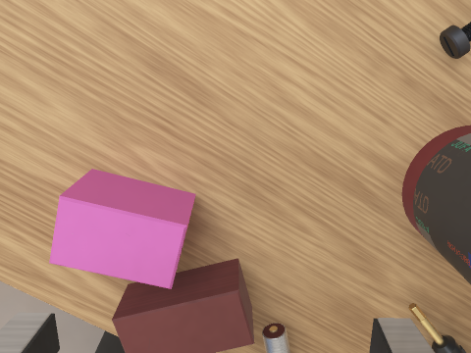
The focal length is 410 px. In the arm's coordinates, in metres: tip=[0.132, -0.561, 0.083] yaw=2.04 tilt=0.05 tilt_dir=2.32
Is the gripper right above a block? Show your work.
Block: pixel (122, 227)
Where the gripper would land: (224, 195)
Error right in the picture ≈ -0.042 m
Error up in the picture ≈ 0.000 m
Picture right, in the arm's axes = (cos(yaw), sin(yaw)) = (cos(2.04), sin(2.04)) = (-0.452, 0.892)
Picture up, in the arm's axes = (-sin(yaw), cos(yaw)) = (-0.892, -0.452)
Move = error right × picture right + error up × picture up = -0.042 × (-0.452, 0.892) + 0.000 × (-0.892, -0.452) = (0.019, -0.037) m
Goal = tip + move = (0.132, -0.561) + (0.019, -0.037) = (0.151, -0.598) m
Length of the move = √(0.019² + (-0.037)²) = 0.042 m
Lined up (within 0.02 m)? 0.042 ≥ 0.02, so no
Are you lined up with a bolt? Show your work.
Bolt: pixel (461, 37)
Where the gripper would land: (224, 195)
Error right in the picture ≈ 0.108 m
Error up in the picture ≈ 0.082 m
Picture right, in the arm's axes = (cos(yaw), sin(yaw)) = (cos(2.04), sin(2.04)) = (-0.452, 0.892)
Picture up, in the arm's axes = (-sin(yaw), cos(yaw)) = (-0.892, -0.452)
Move = error right × picture right + error up × picture up = 0.108 × (-0.452, 0.892) + 0.082 × (-0.892, -0.452) = (-0.122, 0.059) m
Goal = tip + move = (0.132, -0.561) + (-0.122, 0.059) = (0.010, -0.502) m
Length of the move = √((-0.122)² + 0.059²) = 0.136 m
Lined up (within 0.02 m)? 0.136 ≥ 0.02, so no
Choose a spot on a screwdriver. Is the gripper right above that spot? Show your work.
Screwdriver: pixel (439, 341)
Where the gripper would land: (224, 195)
Error right in the picture ≈ 0.126 m
Error up in the picture ≈ -0.087 m
Picture right, in the arm's axes = (cos(yaw), sin(yaw)) = (cos(2.04), sin(2.04)) = (-0.452, 0.892)
Picture up, in the arm's axes = (-sin(yaw), cos(yaw)) = (-0.892, -0.452)
Move = error right × picture right + error up × picture up = 0.126 × (-0.452, 0.892) + (-0.087) × (-0.892, -0.452) = (0.021, 0.152) m
Goal = tip + move = (0.132, -0.561) + (0.021, 0.152) = (0.153, -0.409) m
Length of the move = √(0.021² + 0.152²) = 0.153 m
Lined up (within 0.02 m)? 0.153 ≥ 0.02, so no
